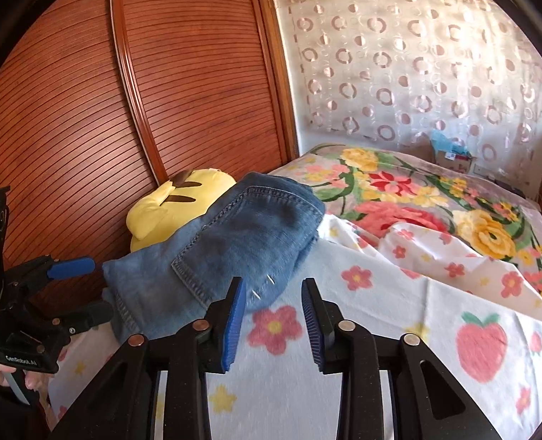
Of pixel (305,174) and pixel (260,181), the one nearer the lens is pixel (260,181).
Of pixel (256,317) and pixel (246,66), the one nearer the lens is pixel (256,317).
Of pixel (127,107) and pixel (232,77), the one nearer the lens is pixel (127,107).
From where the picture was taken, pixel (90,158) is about 47.5 centimetres away.
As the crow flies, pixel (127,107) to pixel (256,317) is 70.4 centimetres.
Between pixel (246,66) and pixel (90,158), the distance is 71.1 centimetres.
